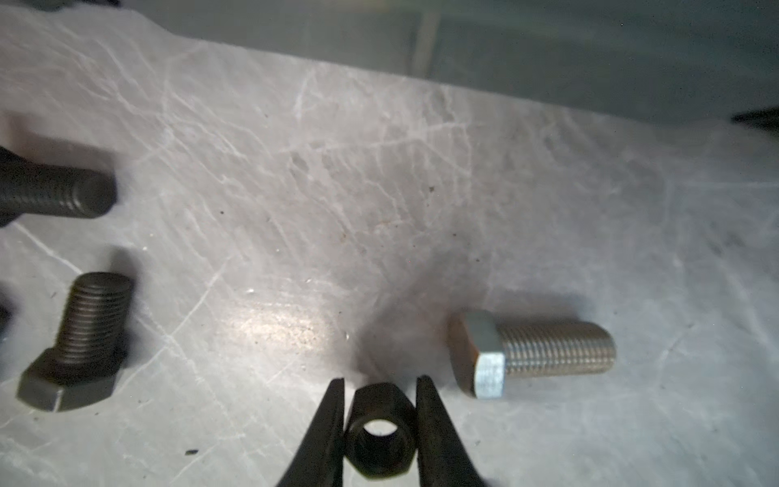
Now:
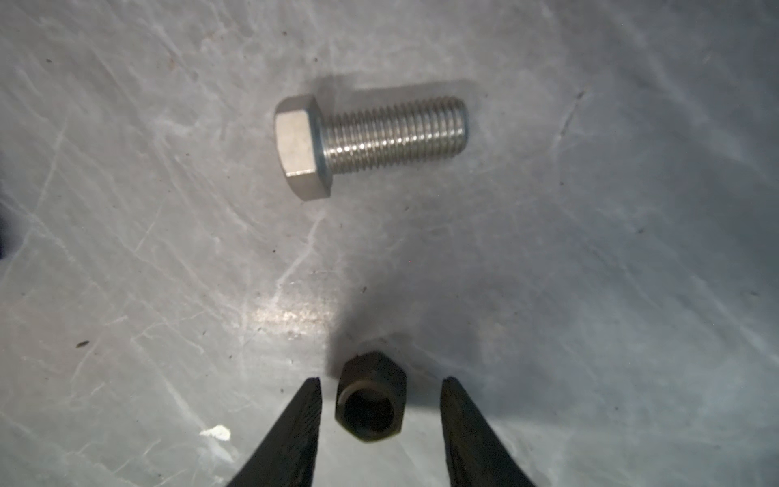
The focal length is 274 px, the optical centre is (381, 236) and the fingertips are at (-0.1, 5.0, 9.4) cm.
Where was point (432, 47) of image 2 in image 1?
[579, 270]
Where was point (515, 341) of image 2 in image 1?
out of view
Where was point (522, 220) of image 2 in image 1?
[624, 408]
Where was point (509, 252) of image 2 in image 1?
[608, 430]
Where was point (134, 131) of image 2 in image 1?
[292, 284]
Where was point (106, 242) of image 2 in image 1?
[240, 371]
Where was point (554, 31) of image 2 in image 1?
[680, 276]
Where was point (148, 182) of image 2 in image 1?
[295, 328]
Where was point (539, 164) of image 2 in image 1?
[647, 370]
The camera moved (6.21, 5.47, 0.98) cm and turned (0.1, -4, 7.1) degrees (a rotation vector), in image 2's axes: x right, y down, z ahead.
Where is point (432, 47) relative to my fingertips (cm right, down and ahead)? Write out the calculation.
Same point in image 1: (579, 270)
Lens distortion: small
With the camera's turn undone = (579, 270) rotated by (-0.1, 4, -7.1) degrees = (613, 245)
Disparity in y = 245 - 47 = 198 px
Pixels from centre = 245 - 236 = 9 px
Depth = (focal length * move down - pixels from centre * move ahead) / disparity = (274 * 5.47 - 9 * 0.98) / 198 = (1498.78 - 8.82) / 198 = 1489.96 / 198 = 7.5 cm
Right of the camera ≈ 1.4 cm
Down from the camera ≈ -4.9 cm
From the fingertips = (right, down, depth) - fingertips = (1.4, -4.9, 7.5) - (-0.1, 5.0, 9.4) = (1.5, -9.9, -1.9) cm
Between the fingers? no
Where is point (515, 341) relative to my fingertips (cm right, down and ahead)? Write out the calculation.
Same point in image 1: out of view, so can't triangulate
Depth ≈ 9.6 cm
Right of the camera ≈ 4.7 cm
Down from the camera ≈ 3.5 cm
From the fingertips = (right, down, depth) - fingertips = (4.7, 3.5, 9.6) - (-0.1, 5.0, 9.4) = (4.8, -1.5, 0.2) cm
Between the fingers? maybe
